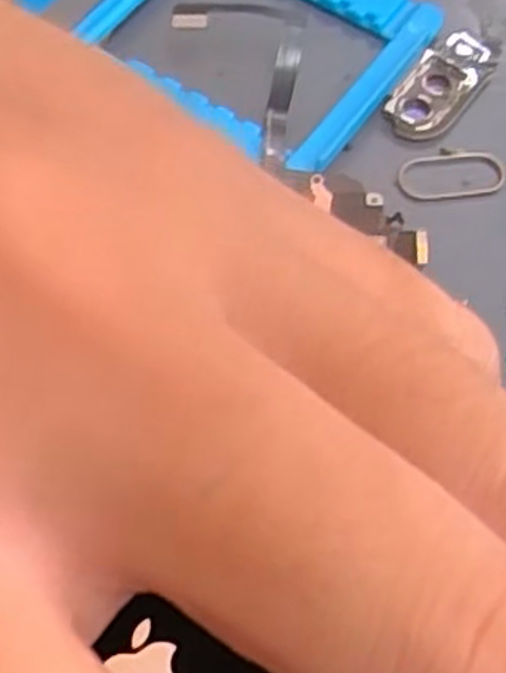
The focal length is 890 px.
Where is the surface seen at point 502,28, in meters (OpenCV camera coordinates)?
(0.062, -0.076, 0.223)

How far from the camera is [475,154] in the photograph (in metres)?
0.20

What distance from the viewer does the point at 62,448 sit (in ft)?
0.24

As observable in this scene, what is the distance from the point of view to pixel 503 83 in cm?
21.6

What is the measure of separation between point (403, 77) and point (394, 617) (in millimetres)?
167

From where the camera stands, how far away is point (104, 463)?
72 millimetres

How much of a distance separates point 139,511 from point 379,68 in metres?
0.16

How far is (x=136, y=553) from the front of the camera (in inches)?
2.87

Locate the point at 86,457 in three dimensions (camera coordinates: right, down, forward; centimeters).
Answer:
(-1.3, 1.0, 7.2)

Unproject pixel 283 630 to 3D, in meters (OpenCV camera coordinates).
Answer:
(0.002, 0.024, 0.071)

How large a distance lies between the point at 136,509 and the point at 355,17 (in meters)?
0.18

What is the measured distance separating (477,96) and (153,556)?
17.0 cm

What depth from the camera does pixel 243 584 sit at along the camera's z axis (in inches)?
2.78

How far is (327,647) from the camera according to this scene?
7.0 cm

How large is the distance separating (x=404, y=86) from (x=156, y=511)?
0.540 ft

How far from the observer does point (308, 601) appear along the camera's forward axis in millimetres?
69

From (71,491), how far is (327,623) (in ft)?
0.08

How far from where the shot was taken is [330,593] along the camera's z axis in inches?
2.71
